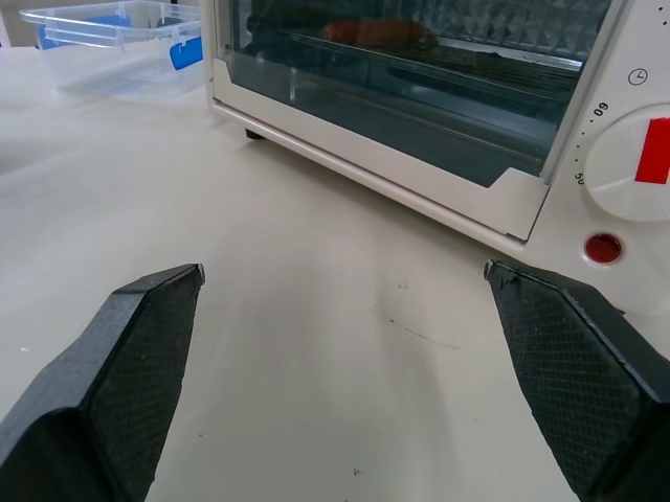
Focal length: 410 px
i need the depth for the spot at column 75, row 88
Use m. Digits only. 0.438
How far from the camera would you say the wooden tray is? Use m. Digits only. Not visible.
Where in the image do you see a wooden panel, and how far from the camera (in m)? Not in view.
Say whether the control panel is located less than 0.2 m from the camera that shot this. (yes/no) Yes.
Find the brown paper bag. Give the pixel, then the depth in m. No brown paper bag visible.
